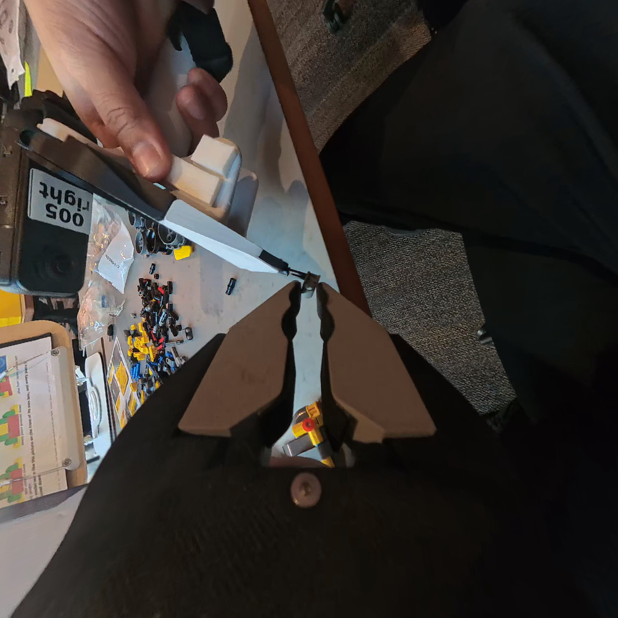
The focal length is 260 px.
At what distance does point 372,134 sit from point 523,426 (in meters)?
0.310

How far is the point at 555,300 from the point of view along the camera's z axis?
0.208 metres

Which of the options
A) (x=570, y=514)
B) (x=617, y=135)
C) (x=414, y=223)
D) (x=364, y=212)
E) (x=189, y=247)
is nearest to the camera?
(x=617, y=135)

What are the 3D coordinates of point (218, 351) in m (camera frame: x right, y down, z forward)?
(-0.030, 0.014, 0.087)

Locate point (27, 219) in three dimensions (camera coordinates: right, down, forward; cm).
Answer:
(-16.8, -5.4, 15.5)

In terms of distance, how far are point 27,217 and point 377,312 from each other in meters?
0.827

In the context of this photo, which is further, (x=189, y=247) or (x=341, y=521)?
(x=189, y=247)

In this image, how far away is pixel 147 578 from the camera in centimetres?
4.0

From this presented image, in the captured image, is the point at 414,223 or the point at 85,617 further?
the point at 414,223

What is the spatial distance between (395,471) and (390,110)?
0.294 metres

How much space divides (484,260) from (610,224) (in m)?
0.090

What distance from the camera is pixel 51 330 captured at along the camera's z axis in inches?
19.34

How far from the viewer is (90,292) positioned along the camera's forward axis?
0.431 metres

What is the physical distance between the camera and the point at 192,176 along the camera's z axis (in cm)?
14.0

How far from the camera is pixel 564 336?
0.674 feet

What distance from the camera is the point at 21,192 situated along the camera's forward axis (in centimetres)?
15.3

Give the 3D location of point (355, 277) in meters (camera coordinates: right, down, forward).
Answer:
(0.033, -0.022, 0.183)

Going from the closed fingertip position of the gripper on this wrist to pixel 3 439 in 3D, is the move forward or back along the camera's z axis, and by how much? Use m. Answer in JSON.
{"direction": "forward", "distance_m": 0.274}

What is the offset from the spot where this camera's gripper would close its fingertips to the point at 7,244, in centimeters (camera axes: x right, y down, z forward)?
(-17.7, -2.3, 0.1)

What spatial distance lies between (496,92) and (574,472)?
10.66 inches

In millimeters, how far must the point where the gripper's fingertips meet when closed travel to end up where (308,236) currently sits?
44

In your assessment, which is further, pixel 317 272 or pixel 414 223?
pixel 414 223

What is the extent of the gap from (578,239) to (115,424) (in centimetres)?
71.4

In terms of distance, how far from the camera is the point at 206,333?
0.893 ft

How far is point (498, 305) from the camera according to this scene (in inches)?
9.65

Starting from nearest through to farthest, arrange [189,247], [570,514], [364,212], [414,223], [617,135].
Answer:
[617,135], [570,514], [189,247], [414,223], [364,212]

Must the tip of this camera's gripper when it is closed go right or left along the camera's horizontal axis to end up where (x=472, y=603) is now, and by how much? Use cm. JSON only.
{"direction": "right", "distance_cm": 2.4}
